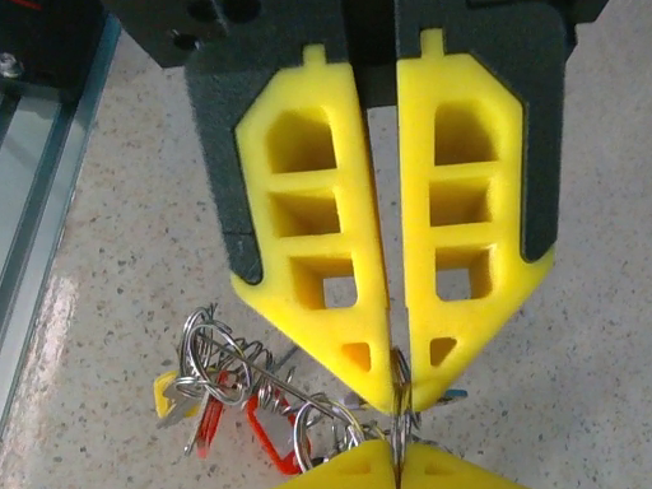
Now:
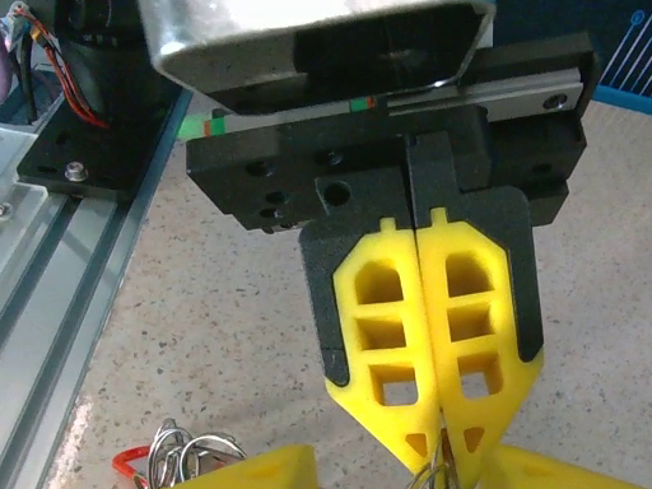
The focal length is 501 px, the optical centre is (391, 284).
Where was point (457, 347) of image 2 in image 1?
moved
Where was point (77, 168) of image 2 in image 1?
[9, 61]
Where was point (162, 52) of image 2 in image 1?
moved
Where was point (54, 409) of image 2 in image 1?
[14, 330]
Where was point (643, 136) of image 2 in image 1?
[650, 24]
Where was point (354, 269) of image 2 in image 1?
moved
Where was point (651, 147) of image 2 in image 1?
out of view
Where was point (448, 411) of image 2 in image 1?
moved
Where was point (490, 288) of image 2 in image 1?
moved
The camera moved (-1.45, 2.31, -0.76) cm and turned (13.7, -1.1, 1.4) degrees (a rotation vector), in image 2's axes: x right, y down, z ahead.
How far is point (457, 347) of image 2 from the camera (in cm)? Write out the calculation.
Same point in image 1: it moved, so can't triangulate
Depth by eye: about 11.2 cm
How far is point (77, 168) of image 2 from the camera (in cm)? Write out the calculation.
Same point in image 1: (9, 61)
Lens distortion: small
Without the rotation = (9, 61) rotated by (-13.7, 1.1, -1.4) degrees = (46, 203)
Parallax in y = 203 - 168 = 35 px
Pixels from centre = 203 - 284 = -81 px
Depth = (focal length * move down - pixels from centre * move ahead) / parallax = (501 * 2.31 - (-81) * (-0.76)) / 35 = (1157.31 - 61.56) / 35 = 1095.75 / 35 = 31.3 cm
